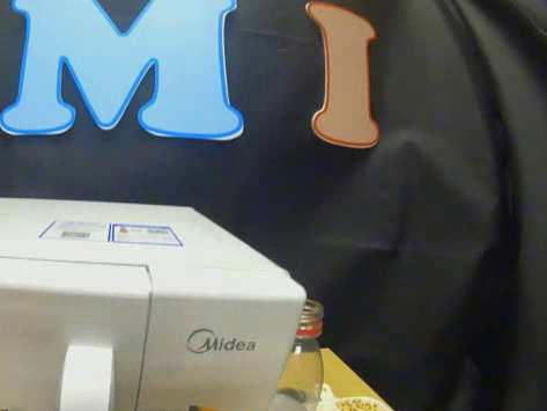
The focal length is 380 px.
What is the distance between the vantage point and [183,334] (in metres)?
0.134

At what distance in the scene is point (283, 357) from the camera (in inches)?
6.01

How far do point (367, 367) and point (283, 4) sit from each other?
719 millimetres

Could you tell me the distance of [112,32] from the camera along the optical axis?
46.7cm

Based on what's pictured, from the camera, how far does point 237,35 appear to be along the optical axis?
53.2 cm

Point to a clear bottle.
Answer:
(300, 372)

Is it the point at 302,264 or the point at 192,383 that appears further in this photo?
the point at 302,264

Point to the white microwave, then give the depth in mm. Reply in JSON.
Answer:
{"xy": [1, 342], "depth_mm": 106}

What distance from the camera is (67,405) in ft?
0.326

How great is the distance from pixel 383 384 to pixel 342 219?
0.375 m

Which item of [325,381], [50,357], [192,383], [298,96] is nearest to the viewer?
[50,357]

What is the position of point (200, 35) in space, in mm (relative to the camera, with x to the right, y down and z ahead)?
(-77, -291, 512)

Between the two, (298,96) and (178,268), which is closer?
(178,268)

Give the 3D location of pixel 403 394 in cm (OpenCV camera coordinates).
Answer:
(31.2, 39.7, 66.4)

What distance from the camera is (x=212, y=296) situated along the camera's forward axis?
0.445 ft

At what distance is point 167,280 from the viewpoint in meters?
0.132

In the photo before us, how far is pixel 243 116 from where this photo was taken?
1.762 ft

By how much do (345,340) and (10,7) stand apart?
82.6 cm

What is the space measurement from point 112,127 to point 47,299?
0.416 meters
